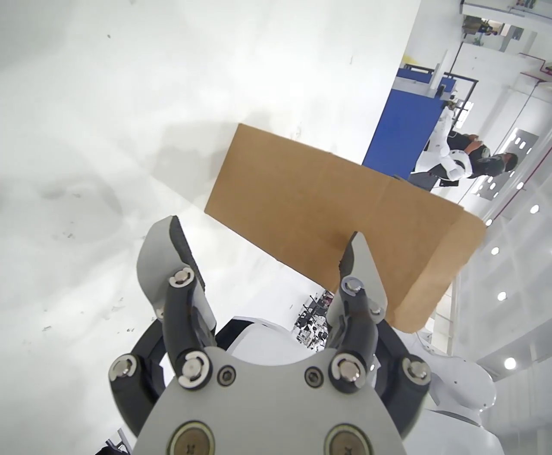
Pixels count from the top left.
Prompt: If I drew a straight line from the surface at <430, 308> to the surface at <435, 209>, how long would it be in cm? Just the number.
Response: 6.6

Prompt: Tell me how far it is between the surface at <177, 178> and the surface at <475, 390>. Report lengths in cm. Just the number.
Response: 71.4

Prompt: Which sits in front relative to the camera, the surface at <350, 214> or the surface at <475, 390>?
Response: surface at <350, 214>

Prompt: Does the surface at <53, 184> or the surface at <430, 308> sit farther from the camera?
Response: surface at <430, 308>

